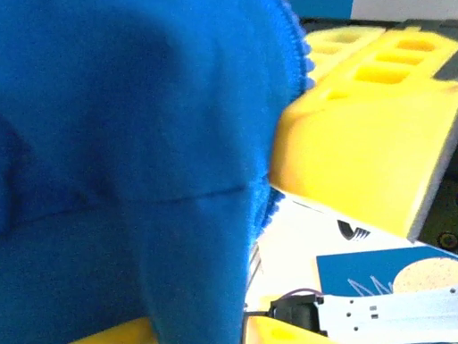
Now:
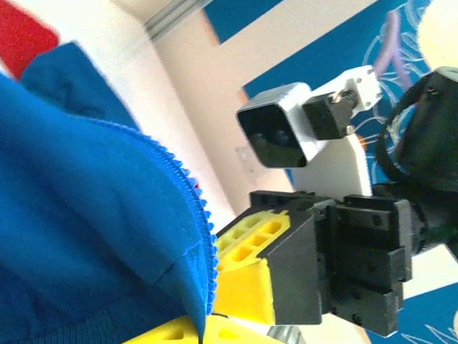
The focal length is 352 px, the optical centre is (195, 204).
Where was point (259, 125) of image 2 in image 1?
moved
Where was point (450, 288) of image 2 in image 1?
[403, 250]
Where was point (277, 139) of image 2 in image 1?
moved
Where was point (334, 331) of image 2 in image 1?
[291, 264]
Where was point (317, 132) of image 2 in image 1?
hidden
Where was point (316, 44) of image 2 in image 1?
out of view
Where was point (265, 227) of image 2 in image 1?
moved
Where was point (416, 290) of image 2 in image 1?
[374, 246]
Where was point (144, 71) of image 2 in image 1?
out of view
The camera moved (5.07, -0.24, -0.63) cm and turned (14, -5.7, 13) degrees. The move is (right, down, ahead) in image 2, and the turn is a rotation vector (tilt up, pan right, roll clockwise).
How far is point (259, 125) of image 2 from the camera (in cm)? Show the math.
In image 1: it moved, so can't triangulate
Estimated depth ≈ 19.8 cm
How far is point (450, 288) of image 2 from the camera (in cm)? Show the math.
In image 1: (403, 250)
Lens distortion: small
Without the rotation = (403, 250) rotated by (-14, 5.7, -13) degrees = (481, 288)
Disparity in x = 481 - 450 = 31 px
Pixels from centre = 481 - 195 = 286 px
Depth = (focal length × move right - pixels from centre × move ahead) / disparity = (352 × 5.07 - 286 × (-0.63)) / 31 = (1784.64 - (-180.18)) / 31 = 1964.82 / 31 = 63.4 cm
